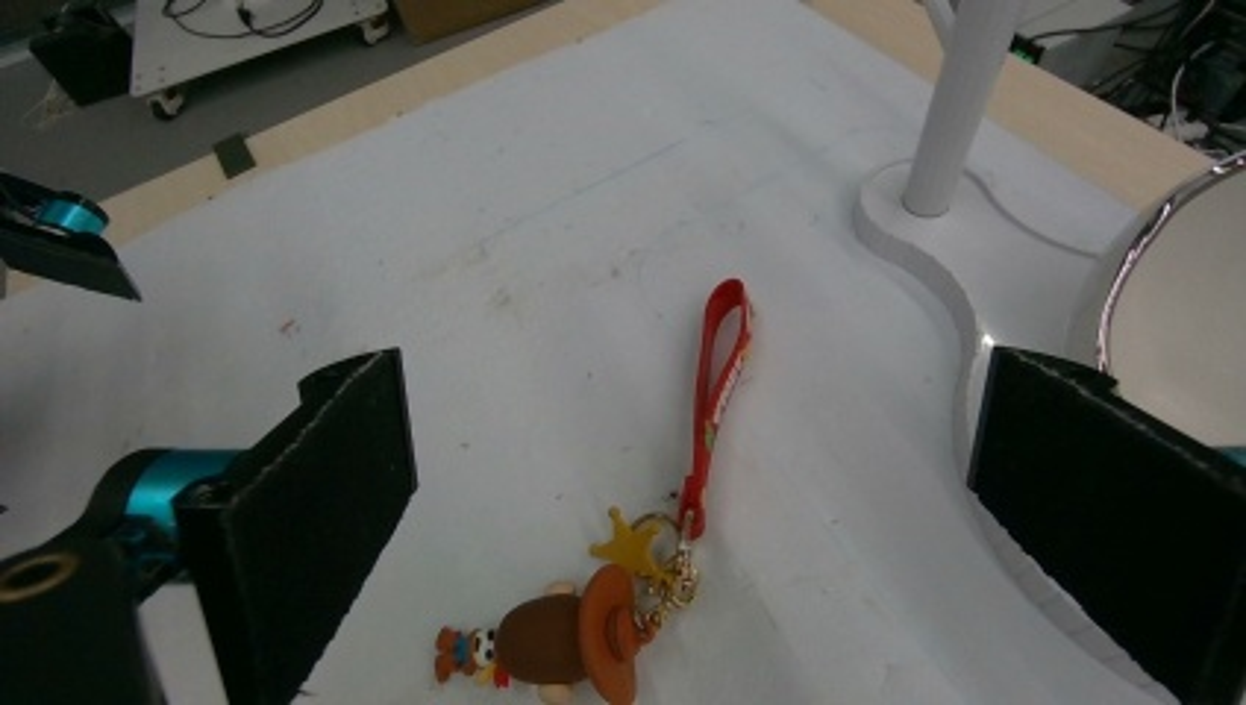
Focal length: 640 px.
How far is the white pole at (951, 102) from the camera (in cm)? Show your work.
Actual span ≈ 1.9 cm
Edges: (932, 97), (983, 112)
Apparent span = √((983 − 932)² + (112 − 97)²) = 53 px
Depth = focal length × actual span / apparent span = 640 × 1.9 / 53 = 22.9 cm
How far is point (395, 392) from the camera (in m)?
0.090
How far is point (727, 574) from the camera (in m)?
0.220
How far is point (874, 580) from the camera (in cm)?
21.2
